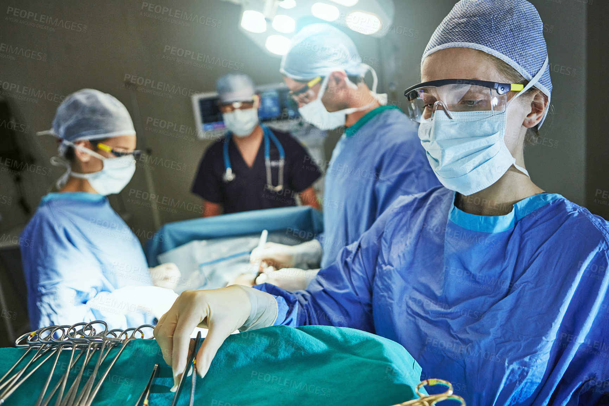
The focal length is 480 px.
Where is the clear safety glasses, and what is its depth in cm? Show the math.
Pixel: (459, 99)
Endpoints: (406, 101), (523, 88)
Apparent size = √((523 - 406)² + (101 - 88)²) = 118 px
Actual size ≈ 16.0 cm
Depth = focal length × actual size / apparent size = 480 × 16.0 / 118 = 65.1 cm
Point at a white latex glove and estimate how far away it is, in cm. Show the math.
Pixel: (211, 317)
Endpoints: (160, 347), (270, 294)
Apparent size = √((270 - 160)² + (347 - 294)²) = 122 px
Actual size ≈ 14.7 cm
Depth = focal length × actual size / apparent size = 480 × 14.7 / 122 = 57.8 cm
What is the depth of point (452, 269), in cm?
68.4
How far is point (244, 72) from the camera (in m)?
1.514
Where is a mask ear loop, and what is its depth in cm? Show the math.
Pixel: (522, 91)
Endpoints: (518, 169), (546, 55)
Apparent size = √((546 - 518)² + (169 - 55)²) = 117 px
Actual size ≈ 15.8 cm
Depth = focal length × actual size / apparent size = 480 × 15.8 / 117 = 64.8 cm
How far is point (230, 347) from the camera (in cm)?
56.1
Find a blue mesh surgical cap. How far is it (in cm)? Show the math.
Pixel: (90, 118)
Endpoints: (38, 133), (130, 116)
Apparent size = √((130 - 38)² + (133 - 116)²) = 94 px
Actual size ≈ 20.7 cm
Depth = focal length × actual size / apparent size = 480 × 20.7 / 94 = 105.7 cm
